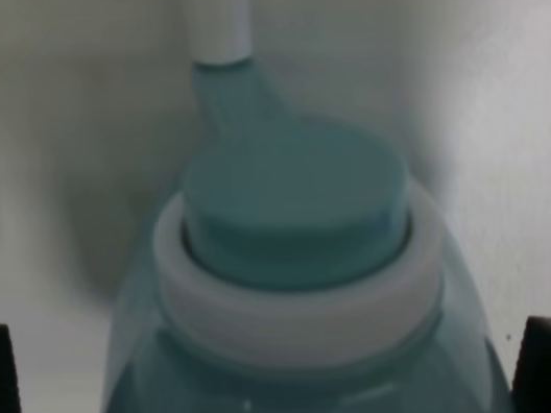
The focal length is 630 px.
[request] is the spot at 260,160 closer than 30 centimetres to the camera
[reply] yes
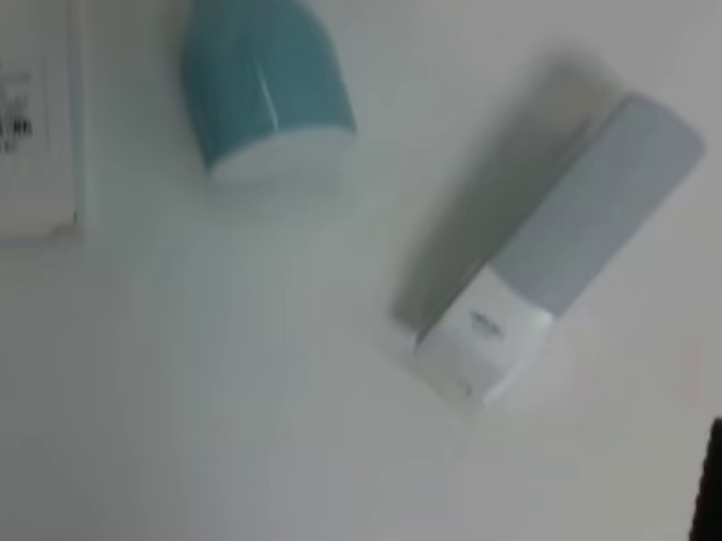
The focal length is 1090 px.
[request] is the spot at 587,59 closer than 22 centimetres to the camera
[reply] no
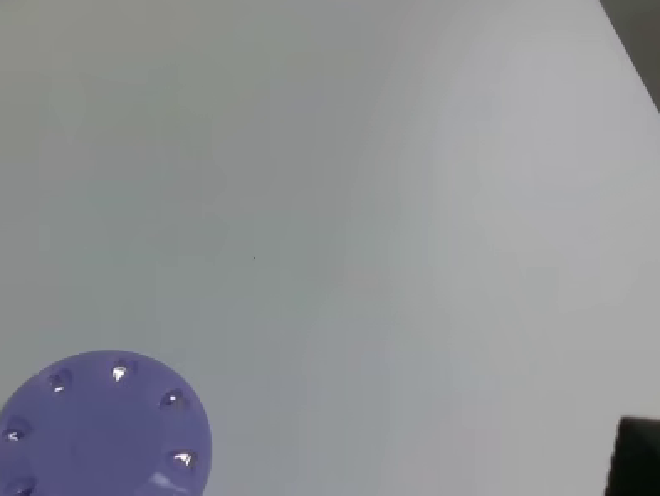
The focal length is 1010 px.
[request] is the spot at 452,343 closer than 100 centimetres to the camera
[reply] yes
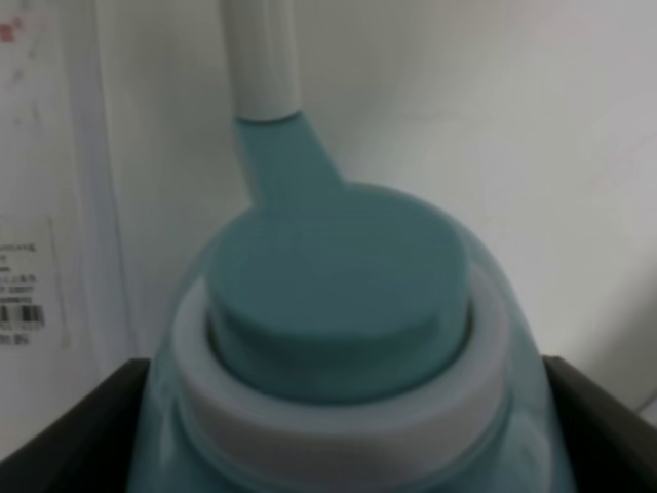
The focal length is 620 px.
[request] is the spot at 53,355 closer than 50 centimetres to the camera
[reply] yes
